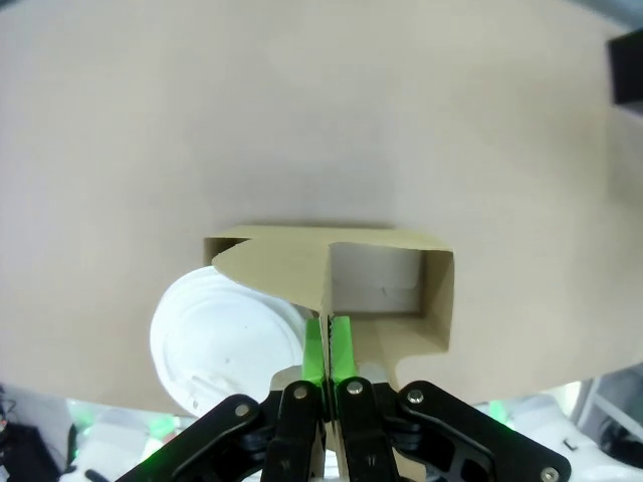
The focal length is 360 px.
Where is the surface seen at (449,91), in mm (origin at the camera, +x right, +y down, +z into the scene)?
(147, -178, 376)

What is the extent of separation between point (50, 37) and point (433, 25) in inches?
19.56

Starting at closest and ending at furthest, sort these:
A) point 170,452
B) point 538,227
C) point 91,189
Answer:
point 170,452 < point 91,189 < point 538,227

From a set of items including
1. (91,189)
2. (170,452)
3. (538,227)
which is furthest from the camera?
(538,227)

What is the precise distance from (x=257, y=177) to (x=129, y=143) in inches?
6.20

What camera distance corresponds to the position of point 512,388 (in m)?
0.438

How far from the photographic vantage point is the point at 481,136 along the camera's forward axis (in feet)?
1.265

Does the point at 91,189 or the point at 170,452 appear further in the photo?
the point at 91,189

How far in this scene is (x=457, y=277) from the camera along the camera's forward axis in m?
0.408

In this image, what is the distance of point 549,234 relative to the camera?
408 millimetres

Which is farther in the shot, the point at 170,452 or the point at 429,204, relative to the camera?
the point at 429,204

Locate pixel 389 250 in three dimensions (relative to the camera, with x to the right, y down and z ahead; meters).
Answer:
(0.074, 0.004, 0.391)

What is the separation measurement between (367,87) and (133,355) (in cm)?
42.1

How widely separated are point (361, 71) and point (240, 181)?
0.586 ft

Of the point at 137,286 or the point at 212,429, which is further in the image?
the point at 137,286

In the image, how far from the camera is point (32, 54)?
331 mm

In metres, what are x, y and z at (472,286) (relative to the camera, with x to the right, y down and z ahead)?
(0.182, 0.048, 0.410)

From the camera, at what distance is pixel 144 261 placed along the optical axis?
1.255ft

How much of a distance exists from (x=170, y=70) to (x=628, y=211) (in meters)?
0.657

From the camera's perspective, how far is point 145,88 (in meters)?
0.355

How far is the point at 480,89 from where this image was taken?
377 millimetres

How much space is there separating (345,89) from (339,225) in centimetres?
14.9

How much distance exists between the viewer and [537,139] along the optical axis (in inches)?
15.33
